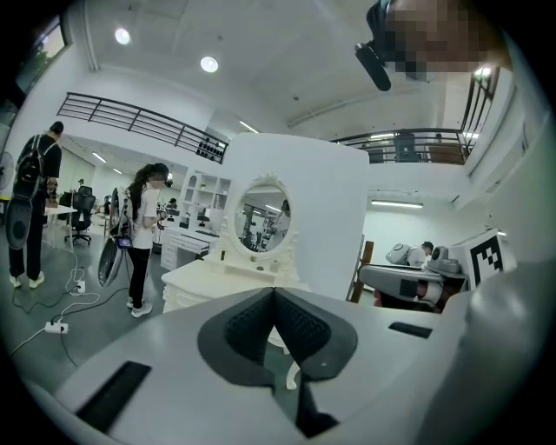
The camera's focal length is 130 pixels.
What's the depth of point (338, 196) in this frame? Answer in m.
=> Approx. 1.103 m.
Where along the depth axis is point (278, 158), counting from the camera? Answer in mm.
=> Approx. 1792 mm.
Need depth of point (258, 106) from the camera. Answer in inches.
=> Approx. 161.4 in.
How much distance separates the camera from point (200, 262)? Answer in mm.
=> Approx. 976 mm.
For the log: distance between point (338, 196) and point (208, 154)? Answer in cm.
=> Approx. 440.4 cm.
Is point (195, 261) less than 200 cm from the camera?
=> Yes.
